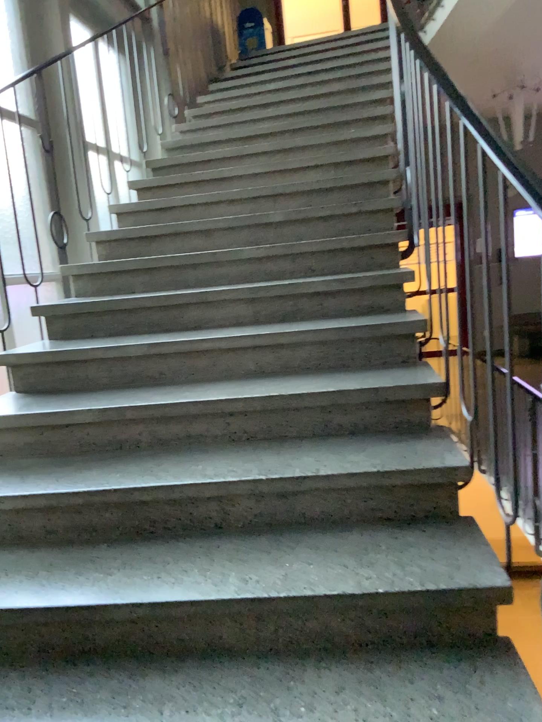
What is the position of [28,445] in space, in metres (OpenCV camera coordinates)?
(-0.82, 0.29, 2.03)

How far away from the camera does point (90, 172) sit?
3.66 meters

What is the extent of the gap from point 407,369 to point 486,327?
63 cm

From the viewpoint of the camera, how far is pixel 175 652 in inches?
55.7

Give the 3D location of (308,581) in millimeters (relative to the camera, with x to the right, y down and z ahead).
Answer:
(84, 502, 1369)

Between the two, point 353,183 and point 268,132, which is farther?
point 268,132

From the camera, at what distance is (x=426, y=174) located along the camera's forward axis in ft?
6.45

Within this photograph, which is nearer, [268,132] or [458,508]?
[458,508]

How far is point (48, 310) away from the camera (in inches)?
101

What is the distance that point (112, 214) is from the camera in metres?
3.47

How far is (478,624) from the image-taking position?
133 cm

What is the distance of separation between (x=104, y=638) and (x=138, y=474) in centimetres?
44

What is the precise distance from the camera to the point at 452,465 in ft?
5.24

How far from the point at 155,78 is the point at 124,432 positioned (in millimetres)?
3229

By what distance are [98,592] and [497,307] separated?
111 centimetres

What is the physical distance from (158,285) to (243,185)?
0.98m

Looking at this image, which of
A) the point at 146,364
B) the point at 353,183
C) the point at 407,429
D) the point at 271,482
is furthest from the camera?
the point at 353,183

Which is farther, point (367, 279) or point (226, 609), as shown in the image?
point (367, 279)

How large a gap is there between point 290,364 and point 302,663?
3.48 ft

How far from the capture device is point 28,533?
68.3 inches

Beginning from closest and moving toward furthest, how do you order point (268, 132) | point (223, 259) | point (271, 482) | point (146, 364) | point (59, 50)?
point (271, 482)
point (146, 364)
point (223, 259)
point (59, 50)
point (268, 132)

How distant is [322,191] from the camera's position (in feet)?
10.5

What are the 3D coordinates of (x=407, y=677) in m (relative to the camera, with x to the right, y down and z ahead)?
(0.28, 0.66, 1.26)
